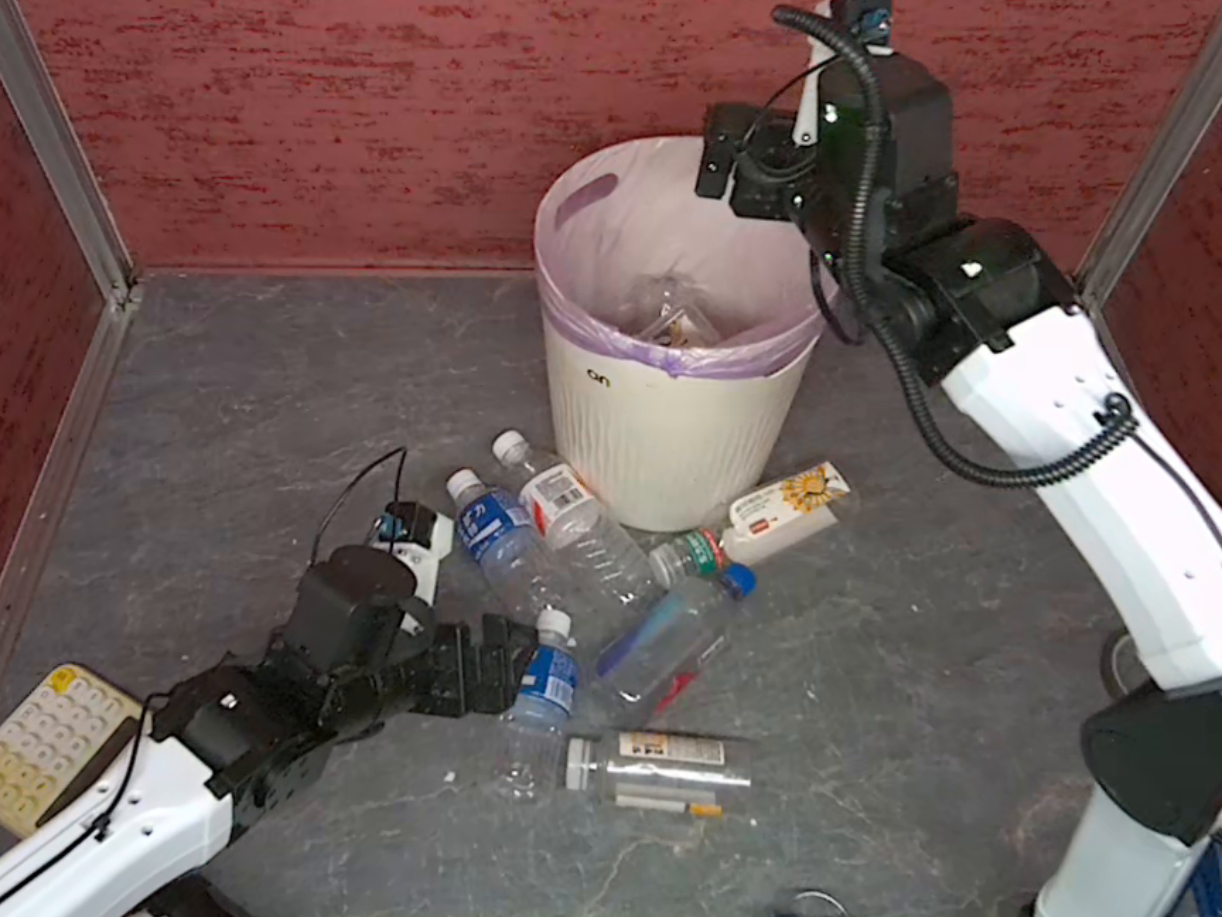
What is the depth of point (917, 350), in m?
0.548
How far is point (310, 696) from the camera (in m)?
0.610
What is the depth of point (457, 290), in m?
1.238
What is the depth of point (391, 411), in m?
1.113
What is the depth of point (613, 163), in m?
0.934
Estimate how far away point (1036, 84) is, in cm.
106.3
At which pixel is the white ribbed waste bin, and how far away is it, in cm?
(683, 454), 90.2 cm
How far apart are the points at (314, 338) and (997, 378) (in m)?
0.851
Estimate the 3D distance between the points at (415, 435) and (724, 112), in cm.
56.7
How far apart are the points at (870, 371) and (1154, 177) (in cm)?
37.1
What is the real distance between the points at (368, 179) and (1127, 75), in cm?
81.1
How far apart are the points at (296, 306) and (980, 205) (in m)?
0.810
